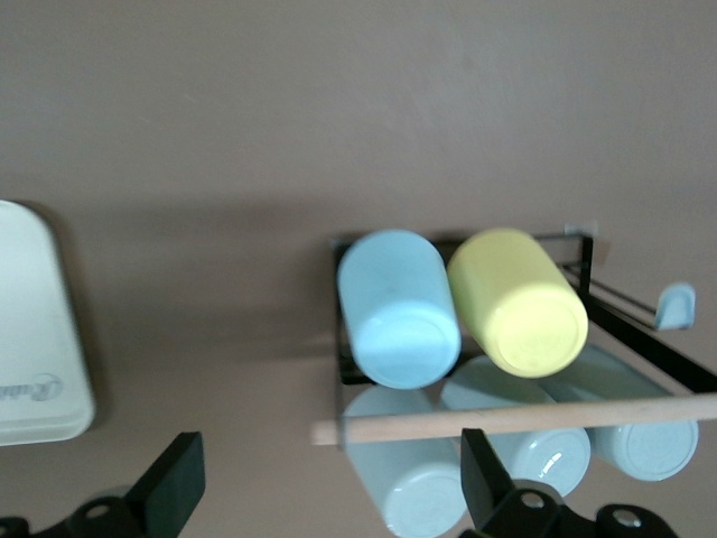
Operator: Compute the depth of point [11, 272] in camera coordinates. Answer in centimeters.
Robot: 36.1 centimeters, roughly.
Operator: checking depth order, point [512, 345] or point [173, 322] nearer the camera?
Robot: Pretty sure it's point [512, 345].
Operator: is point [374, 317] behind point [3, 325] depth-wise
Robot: No.
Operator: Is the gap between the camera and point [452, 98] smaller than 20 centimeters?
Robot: No.
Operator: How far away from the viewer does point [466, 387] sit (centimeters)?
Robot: 30.2 centimeters.
